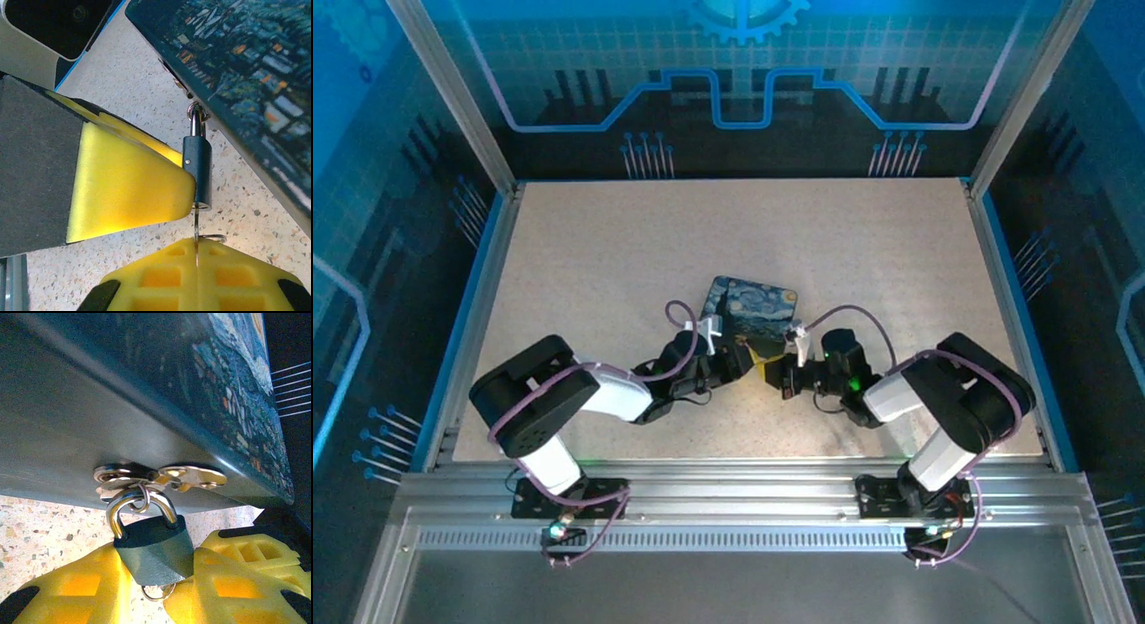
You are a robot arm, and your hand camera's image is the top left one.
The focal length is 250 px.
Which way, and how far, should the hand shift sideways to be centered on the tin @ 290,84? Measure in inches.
right 0.6 in

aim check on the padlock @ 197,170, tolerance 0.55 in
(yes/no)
no

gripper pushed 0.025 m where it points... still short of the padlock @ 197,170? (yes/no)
no

